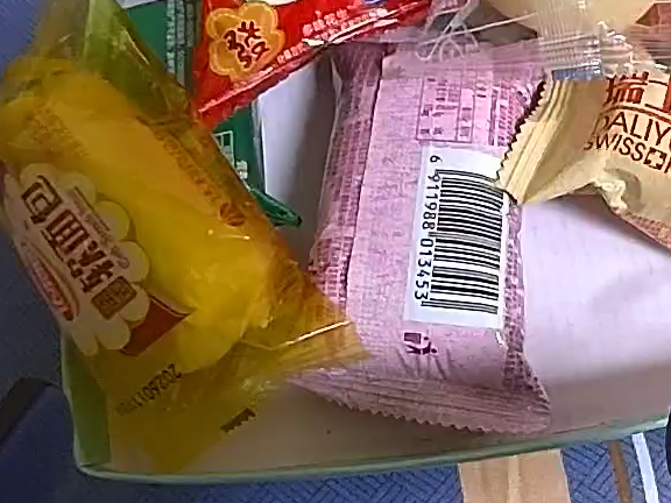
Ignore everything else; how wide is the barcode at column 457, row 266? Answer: I'd put it at 2.0 centimeters.
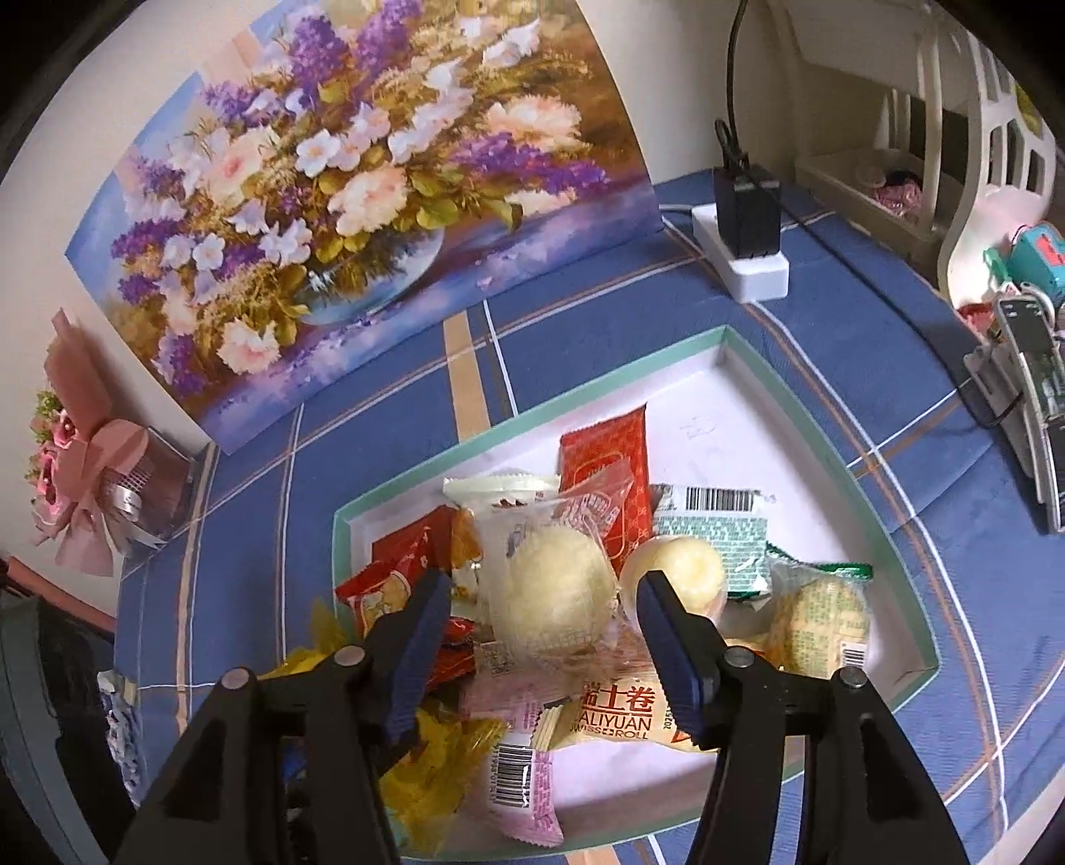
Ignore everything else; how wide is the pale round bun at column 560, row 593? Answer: I'd put it at 4.2 centimeters.
